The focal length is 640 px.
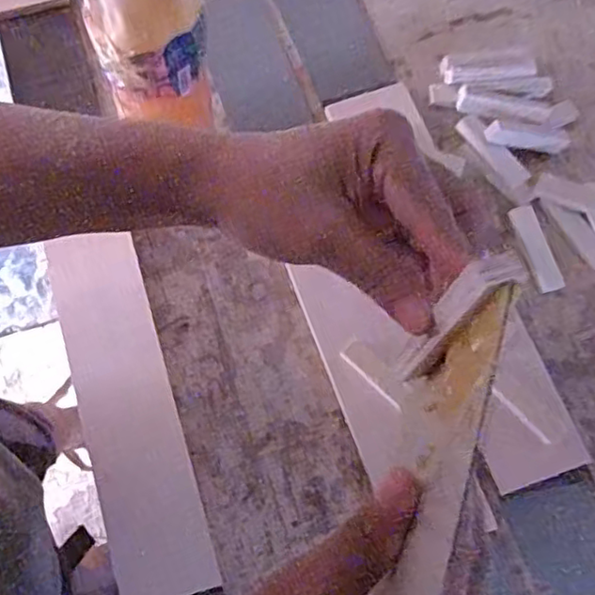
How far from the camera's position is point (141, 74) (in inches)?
17.96

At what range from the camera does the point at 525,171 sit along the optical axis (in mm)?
675

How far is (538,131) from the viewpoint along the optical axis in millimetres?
683

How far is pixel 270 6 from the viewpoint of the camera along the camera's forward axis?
0.726m

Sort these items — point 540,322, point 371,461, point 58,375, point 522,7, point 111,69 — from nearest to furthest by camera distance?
point 111,69 → point 371,461 → point 540,322 → point 522,7 → point 58,375

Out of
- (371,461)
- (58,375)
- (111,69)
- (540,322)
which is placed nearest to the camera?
(111,69)

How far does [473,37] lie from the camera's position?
738 mm

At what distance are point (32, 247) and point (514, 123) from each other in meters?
1.104

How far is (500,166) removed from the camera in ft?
2.210

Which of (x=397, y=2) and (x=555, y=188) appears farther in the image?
(x=397, y=2)

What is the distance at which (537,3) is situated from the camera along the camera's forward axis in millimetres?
751

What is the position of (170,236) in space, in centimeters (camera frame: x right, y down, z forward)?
(-13.1, -6.2, 64.1)

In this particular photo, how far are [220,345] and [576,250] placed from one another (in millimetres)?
364

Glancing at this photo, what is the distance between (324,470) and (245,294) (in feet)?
0.602

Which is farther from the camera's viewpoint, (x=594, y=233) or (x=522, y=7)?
(x=522, y=7)

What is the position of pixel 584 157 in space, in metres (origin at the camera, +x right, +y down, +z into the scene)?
(0.289, -0.142, 0.700)

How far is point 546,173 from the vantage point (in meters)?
0.675

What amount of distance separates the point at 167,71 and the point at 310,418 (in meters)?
0.328

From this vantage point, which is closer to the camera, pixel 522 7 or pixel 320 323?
pixel 320 323

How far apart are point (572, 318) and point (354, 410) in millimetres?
236

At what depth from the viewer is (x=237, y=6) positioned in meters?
0.720

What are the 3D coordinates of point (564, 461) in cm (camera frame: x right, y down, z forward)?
(23.7, 14.8, 60.2)

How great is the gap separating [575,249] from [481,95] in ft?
0.594
